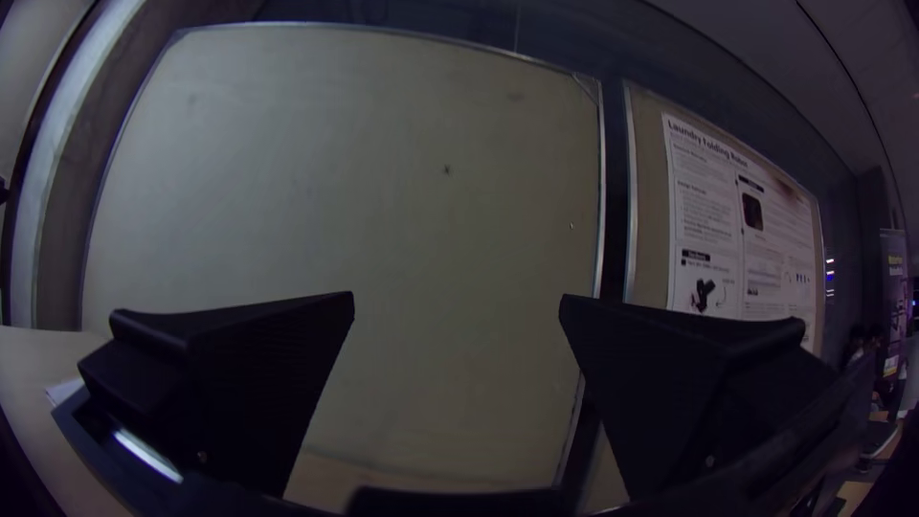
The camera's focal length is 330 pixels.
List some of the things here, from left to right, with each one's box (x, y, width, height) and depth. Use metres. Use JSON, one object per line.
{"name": "beige bulletin board", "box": [82, 23, 521, 468], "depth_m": 0.715}
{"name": "white paper", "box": [663, 116, 78, 203], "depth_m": 0.708}

